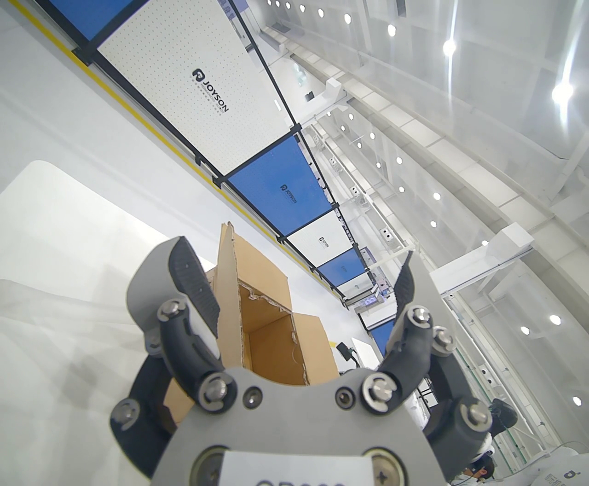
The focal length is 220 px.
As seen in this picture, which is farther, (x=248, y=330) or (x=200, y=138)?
(x=200, y=138)

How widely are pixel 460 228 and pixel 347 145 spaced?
5.97m

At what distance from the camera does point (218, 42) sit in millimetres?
1646

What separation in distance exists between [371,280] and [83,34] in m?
6.04

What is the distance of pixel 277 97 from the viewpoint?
2109 millimetres

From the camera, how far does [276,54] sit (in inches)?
399.17

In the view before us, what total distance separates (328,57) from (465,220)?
9.26m

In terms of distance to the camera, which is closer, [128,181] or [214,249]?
[128,181]

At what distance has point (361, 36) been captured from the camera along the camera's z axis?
8162mm

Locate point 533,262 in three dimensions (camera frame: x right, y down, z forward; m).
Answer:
(6.552, 0.563, 5.739)

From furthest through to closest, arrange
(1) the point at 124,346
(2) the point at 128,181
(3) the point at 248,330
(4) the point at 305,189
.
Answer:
(4) the point at 305,189 > (2) the point at 128,181 > (3) the point at 248,330 > (1) the point at 124,346

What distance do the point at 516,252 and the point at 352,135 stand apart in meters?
7.67

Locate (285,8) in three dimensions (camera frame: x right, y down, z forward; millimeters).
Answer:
(-763, -11594, 10103)

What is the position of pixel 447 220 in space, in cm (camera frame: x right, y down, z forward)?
(522.3, -78.8, 770.5)

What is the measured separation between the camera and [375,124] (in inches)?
357.78

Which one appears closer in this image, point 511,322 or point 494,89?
point 494,89

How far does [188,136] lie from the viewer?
2.10 metres

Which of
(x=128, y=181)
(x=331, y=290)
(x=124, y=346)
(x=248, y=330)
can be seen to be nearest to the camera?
(x=124, y=346)

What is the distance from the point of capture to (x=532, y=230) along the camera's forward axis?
5451 millimetres

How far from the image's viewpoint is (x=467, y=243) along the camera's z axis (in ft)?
24.14

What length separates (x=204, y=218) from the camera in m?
1.95

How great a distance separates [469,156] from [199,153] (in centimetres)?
816.5

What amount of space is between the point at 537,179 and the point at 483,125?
217.0 centimetres
